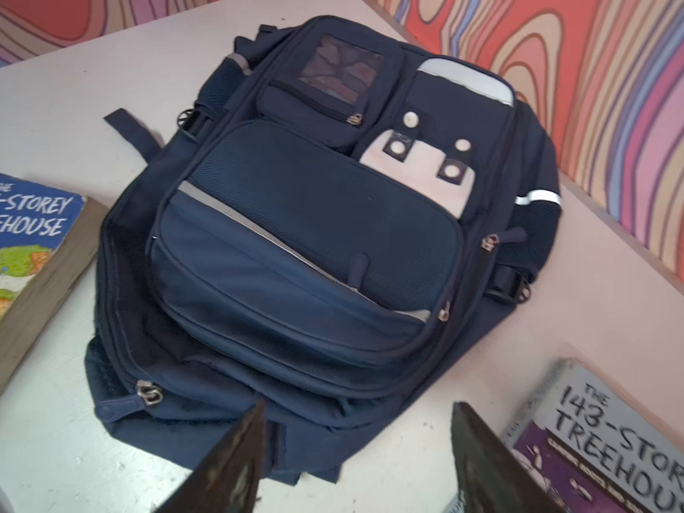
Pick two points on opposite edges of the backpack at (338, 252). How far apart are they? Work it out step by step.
Actual size ≈ 39.8 cm
Edge pixels: (101, 232), (539, 269)
Size in pixels = √((539 - 101)² + (269 - 232)²) = 440 px
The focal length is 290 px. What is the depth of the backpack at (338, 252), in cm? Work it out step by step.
Depth = focal length × actual size / size in pixels = 290 × 39.8 / 440 = 26.2 cm
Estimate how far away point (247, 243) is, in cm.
24.3
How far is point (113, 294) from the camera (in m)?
0.208
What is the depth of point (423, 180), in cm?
28.8
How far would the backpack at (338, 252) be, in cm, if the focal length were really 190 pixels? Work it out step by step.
Depth = focal length × actual size / size in pixels = 190 × 39.8 / 440 = 17.2 cm
